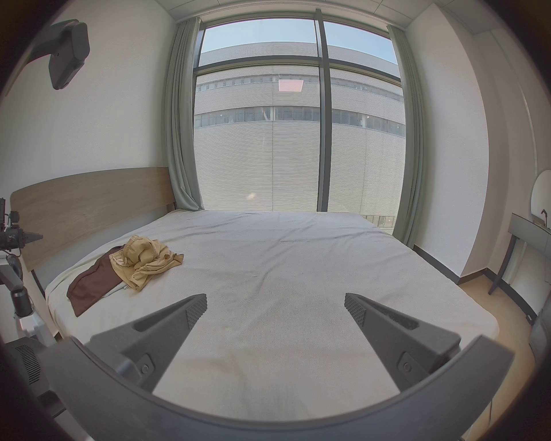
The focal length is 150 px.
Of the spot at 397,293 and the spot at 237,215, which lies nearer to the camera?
Of the spot at 397,293 and the spot at 237,215, the shallower in depth is the spot at 397,293.
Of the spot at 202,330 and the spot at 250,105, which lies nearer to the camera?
Of the spot at 202,330 and the spot at 250,105, the shallower in depth is the spot at 202,330.
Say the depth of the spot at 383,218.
From the lens, the spot at 383,218 is about 1.46 meters away.
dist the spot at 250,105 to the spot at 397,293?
The distance of the spot at 250,105 from the spot at 397,293 is about 1.81 meters.
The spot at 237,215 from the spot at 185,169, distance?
The Euclidean distance from the spot at 237,215 to the spot at 185,169 measures 0.75 meters.
